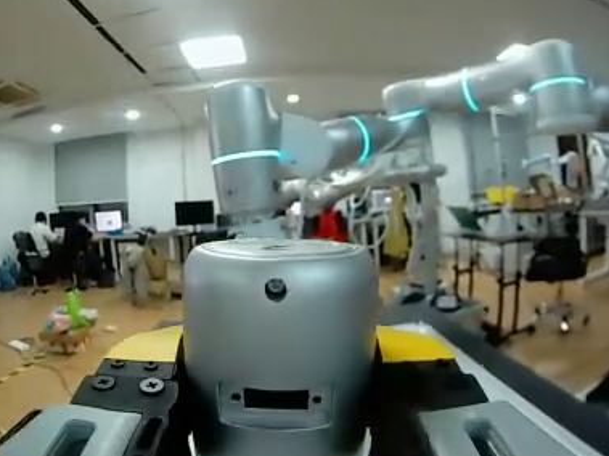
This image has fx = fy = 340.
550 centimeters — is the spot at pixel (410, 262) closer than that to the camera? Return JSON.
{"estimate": true}
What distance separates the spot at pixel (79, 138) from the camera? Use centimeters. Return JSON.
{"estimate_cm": 446.4}
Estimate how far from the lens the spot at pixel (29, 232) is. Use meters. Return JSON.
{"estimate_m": 3.964}
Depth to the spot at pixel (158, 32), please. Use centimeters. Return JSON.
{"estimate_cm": 241.6}
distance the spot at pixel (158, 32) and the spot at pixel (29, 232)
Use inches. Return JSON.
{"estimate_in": 149.0}
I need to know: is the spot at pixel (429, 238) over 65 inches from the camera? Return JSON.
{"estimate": true}
